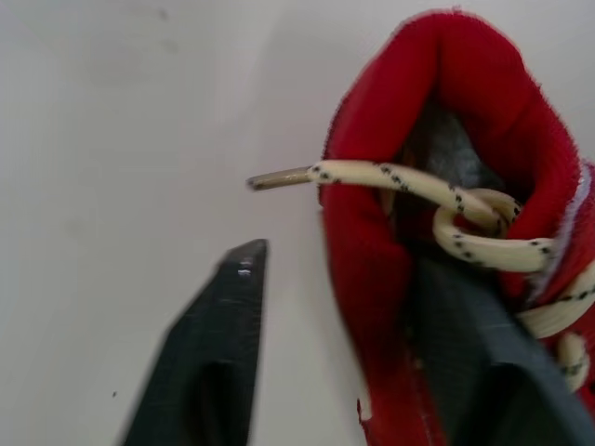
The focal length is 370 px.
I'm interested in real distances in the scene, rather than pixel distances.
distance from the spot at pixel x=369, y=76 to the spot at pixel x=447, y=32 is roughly 17 millimetres
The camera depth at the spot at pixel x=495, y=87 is 73 millimetres.
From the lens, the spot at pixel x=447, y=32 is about 73 millimetres away.
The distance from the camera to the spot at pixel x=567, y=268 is 64 millimetres.
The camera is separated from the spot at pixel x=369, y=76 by 78 millimetres.
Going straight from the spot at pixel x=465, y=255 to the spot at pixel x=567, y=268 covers 17 millimetres.
